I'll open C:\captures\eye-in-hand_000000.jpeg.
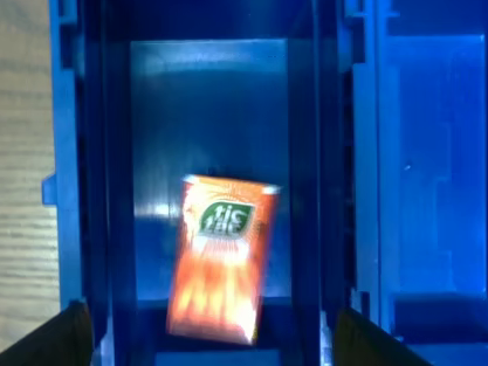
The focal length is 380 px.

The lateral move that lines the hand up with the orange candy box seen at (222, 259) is 0.3 centimeters to the right.
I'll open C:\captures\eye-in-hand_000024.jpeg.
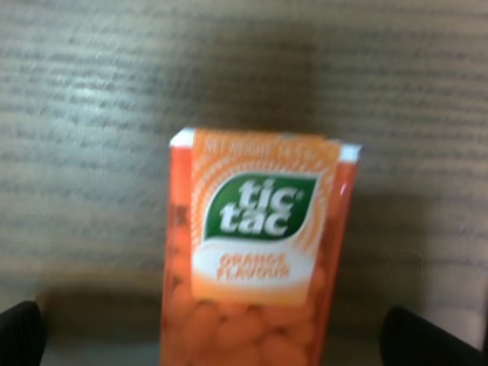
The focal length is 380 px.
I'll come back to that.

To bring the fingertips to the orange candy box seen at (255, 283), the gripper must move 1.0 centimeters to the right, 3.0 centimeters up and 1.7 centimeters back.
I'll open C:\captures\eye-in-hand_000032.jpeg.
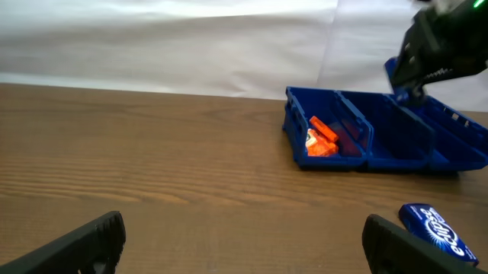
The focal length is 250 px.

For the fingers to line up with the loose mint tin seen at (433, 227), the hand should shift 21.3 centimeters to the right.
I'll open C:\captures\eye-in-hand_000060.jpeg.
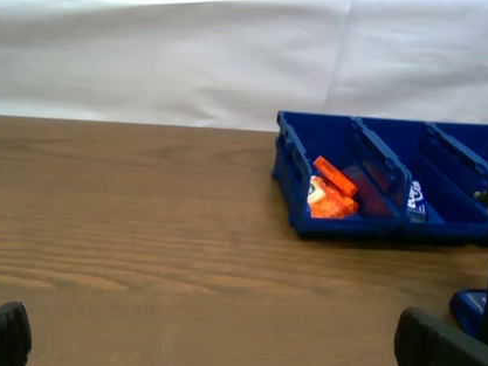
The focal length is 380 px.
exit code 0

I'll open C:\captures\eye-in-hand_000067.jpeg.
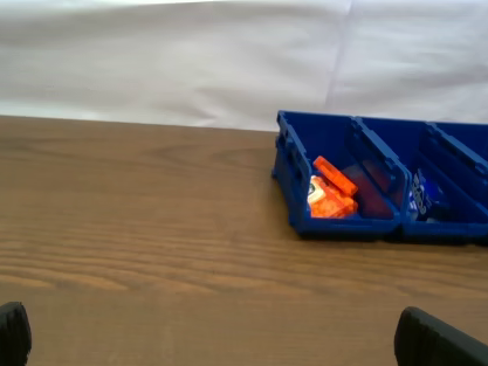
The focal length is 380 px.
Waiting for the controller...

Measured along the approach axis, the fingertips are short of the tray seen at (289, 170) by 31.4 centimeters.
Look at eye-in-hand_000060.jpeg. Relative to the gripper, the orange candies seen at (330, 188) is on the right.
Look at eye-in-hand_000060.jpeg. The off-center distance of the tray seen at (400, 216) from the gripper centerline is 17.1 centimeters to the right.
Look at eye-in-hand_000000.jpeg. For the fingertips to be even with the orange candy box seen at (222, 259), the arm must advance 6.2 centimeters.
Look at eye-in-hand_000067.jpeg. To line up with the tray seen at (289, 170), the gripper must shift right.
